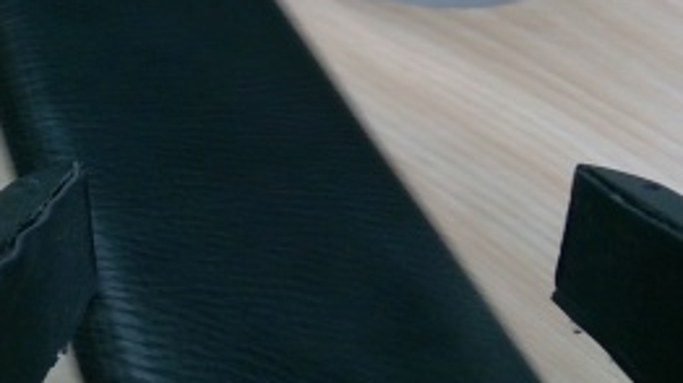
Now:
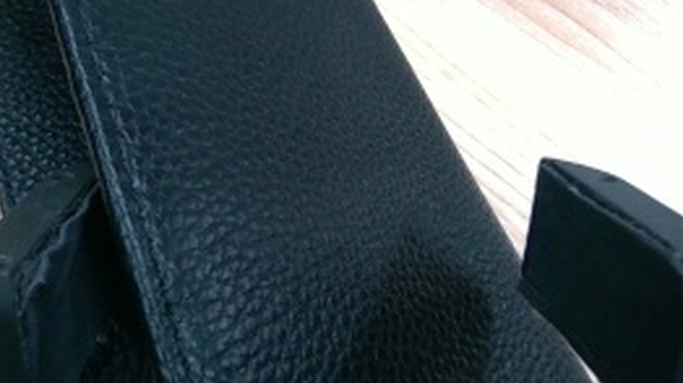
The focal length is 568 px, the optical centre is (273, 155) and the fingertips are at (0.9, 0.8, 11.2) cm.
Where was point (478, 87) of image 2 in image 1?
[413, 97]
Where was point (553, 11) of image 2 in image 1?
[477, 34]
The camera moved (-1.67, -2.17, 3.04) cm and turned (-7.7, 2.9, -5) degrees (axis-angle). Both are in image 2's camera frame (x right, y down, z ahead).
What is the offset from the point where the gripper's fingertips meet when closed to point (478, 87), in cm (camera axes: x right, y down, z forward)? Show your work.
Same point in image 1: (413, 97)
Lens distortion: small
With the camera's turn undone = (413, 97) rotated by (7.7, -2.9, 5) degrees = (393, 31)
Disparity in x = 393 - 478 = -85 px
Pixels from centre = 393 - 273 = 120 px
Depth = (focal length * move right - pixels from centre * move ahead) / disparity = (568 * (-1.67) - 120 * 3.04) / (-85) = (-948.56 - 364.8) / (-85) = -1313.36 / (-85) = 15.5 cm
Right of the camera = (x - centre x) * depth / focal length = (478 - 273) * 15.5 / 568 = 5.6 cm
Down from the camera = (y - centre y) * depth / focal length = (87 - 155) * 15.5 / 568 = -1.9 cm
From the fingertips = (right, down, depth) - fingertips = (5.6, -1.9, 15.5) - (0.9, 0.8, 11.2) = (4.7, -2.7, 4.3) cm
Would closing now pinch that exact spot? no
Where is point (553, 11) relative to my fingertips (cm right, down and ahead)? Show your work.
Same point in image 1: (477, 34)
Lens distortion: small
With the camera's turn undone = (477, 34) rotated by (7.7, -2.9, 5) degrees = (465, -28)
Disparity in x = 465 - 553 = -88 px
Pixels from centre = 465 - 273 = 192 px
Depth = (focal length * move right - pixels from centre * move ahead) / disparity = (568 * (-1.67) - 192 * 3.04) / (-88) = (-948.56 - 583.68) / (-88) = -1532.24 / (-88) = 17.4 cm
Right of the camera = (x - centre x) * depth / focal length = (553 - 273) * 17.4 / 568 = 8.6 cm
Down from the camera = (y - centre y) * depth / focal length = (11 - 155) * 17.4 / 568 = -4.4 cm
From the fingertips = (right, down, depth) - fingertips = (8.6, -4.4, 17.4) - (0.9, 0.8, 11.2) = (7.7, -5.2, 6.2) cm
Would closing now pinch that exact spot? no
